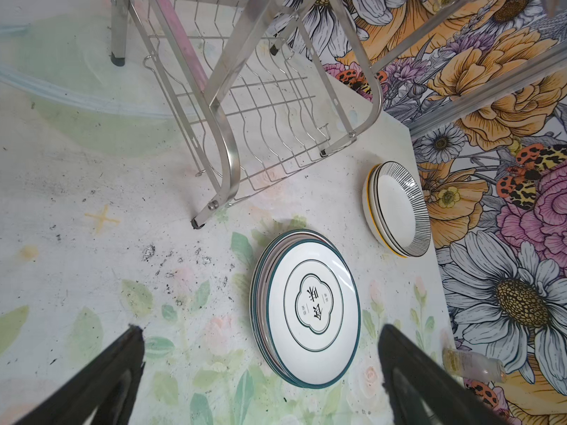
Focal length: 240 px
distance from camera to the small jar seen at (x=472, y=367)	55.9 centimetres
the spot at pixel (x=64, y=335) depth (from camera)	20.7 centimetres
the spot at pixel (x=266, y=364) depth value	32.8 centimetres
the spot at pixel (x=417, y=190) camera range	61.3 centimetres
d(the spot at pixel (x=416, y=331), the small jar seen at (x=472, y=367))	13.1 centimetres
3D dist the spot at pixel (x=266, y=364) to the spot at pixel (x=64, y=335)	23.1 centimetres
